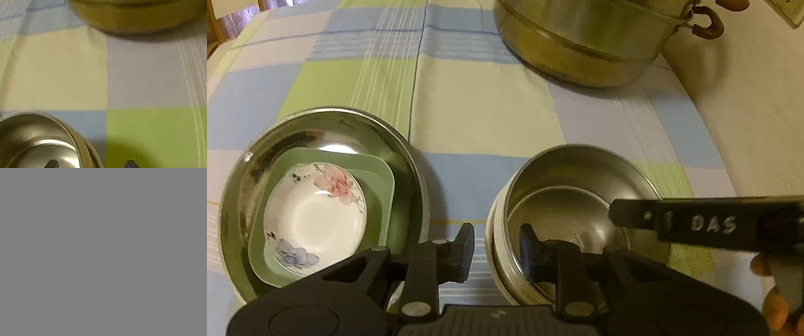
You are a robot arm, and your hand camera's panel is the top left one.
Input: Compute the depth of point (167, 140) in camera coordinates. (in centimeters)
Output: 23.2
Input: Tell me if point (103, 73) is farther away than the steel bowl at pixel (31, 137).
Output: Yes
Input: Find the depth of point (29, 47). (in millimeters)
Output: 365
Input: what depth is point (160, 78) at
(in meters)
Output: 0.276
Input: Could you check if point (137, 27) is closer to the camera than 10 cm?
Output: No
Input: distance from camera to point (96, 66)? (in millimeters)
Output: 309
